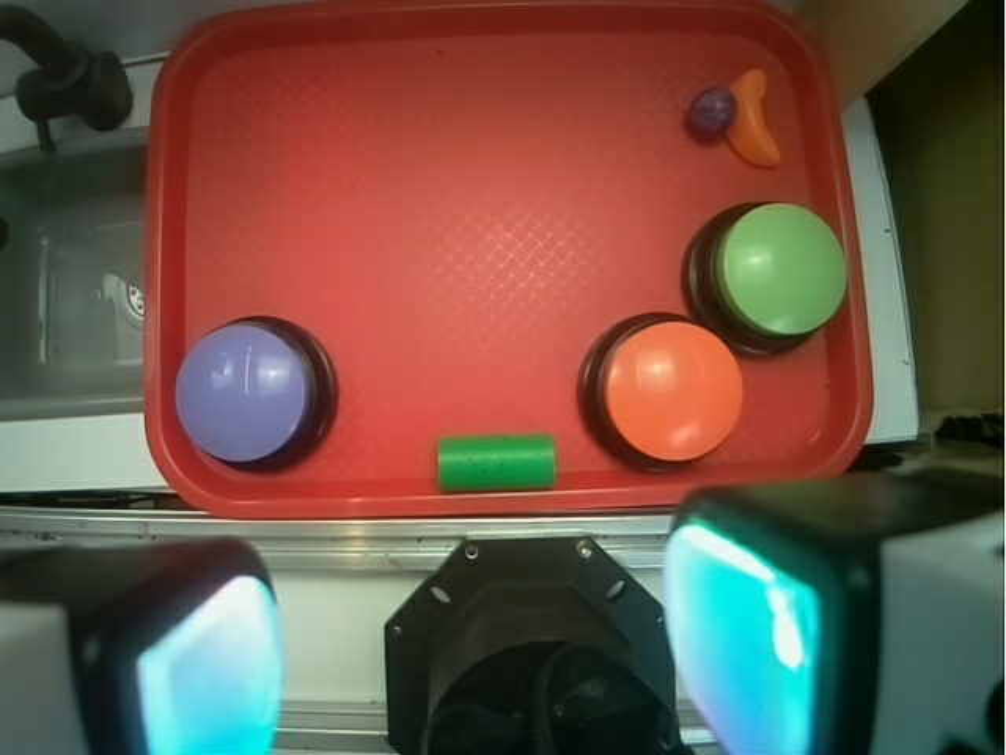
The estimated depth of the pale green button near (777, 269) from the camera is 27 centimeters.
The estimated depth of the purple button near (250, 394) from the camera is 26 centimeters.
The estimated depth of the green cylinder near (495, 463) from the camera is 27 centimeters.
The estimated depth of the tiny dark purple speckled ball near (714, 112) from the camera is 29 centimeters.
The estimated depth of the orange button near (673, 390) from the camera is 26 centimeters.
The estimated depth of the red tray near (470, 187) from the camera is 30 centimeters.
